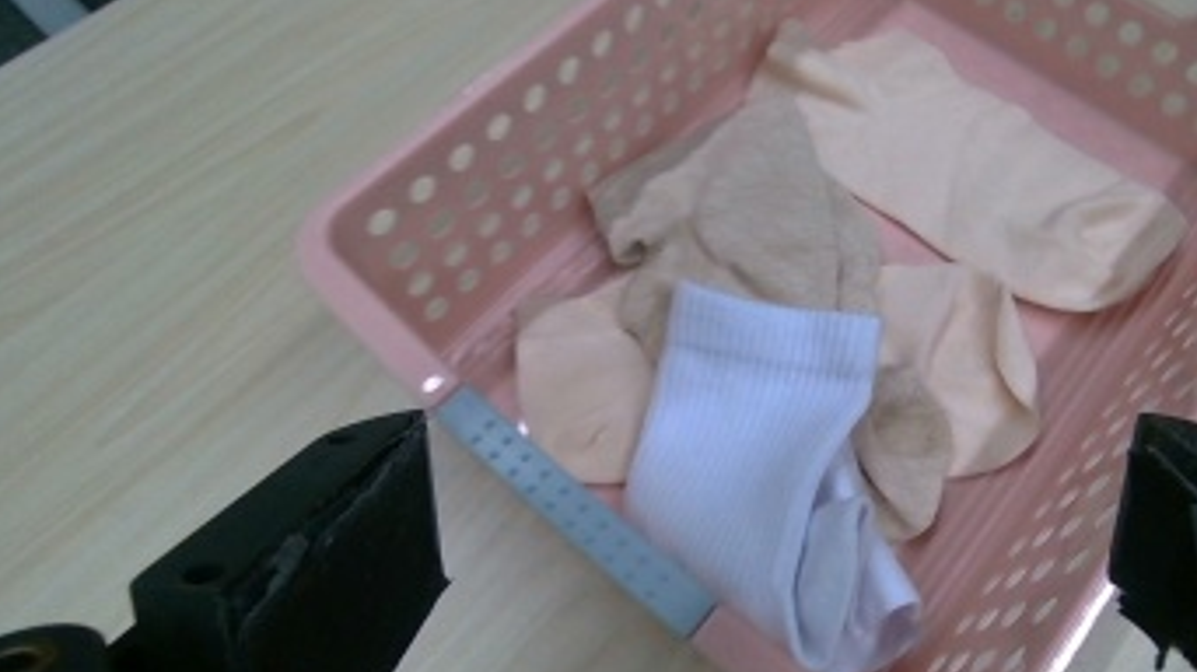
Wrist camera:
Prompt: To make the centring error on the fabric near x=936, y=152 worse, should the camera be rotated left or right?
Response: left

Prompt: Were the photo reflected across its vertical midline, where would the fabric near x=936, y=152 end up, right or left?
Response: left

